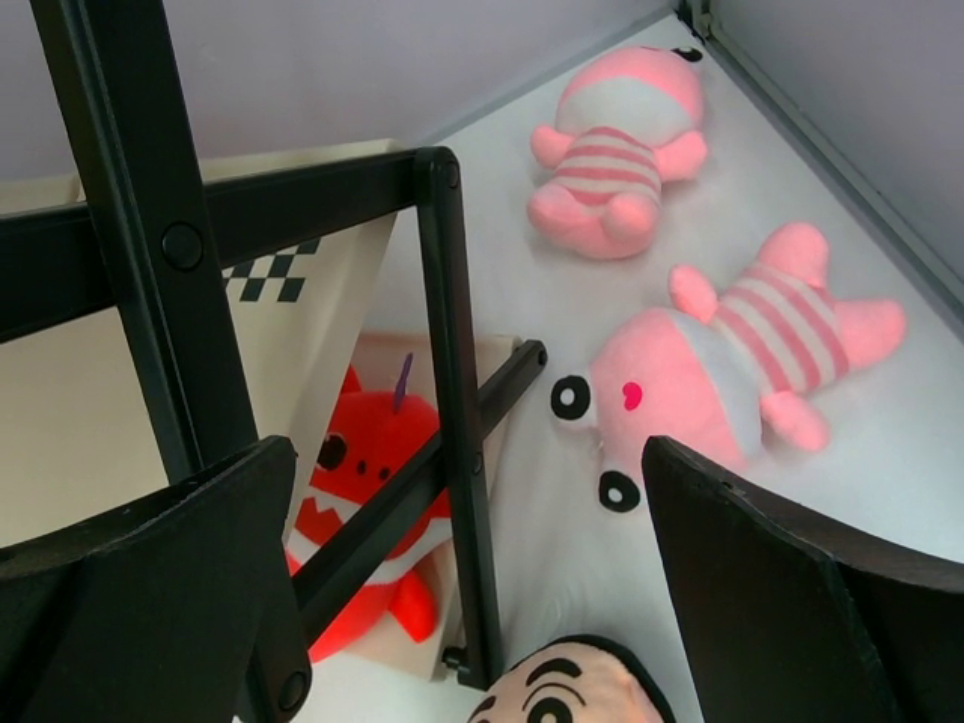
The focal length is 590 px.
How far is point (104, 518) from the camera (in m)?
0.091
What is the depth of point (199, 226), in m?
0.149
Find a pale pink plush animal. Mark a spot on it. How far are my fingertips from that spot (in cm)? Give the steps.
Where the fingertips would meet: at (467, 446), depth ≈ 14.9 cm
Pale pink plush animal: at (704, 369), depth ≈ 32.6 cm
Ahead = object depth - fingertip depth = 32.6 - 14.9 = 17.7 cm
Right of the fingertips ≈ 12.7 cm
Down from the fingertips ≈ -1.8 cm
Total distance = √(ahead² + right² + down²) = √(17.7² + 12.7² + (-1.8)²) = 21.9 cm
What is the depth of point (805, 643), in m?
0.077
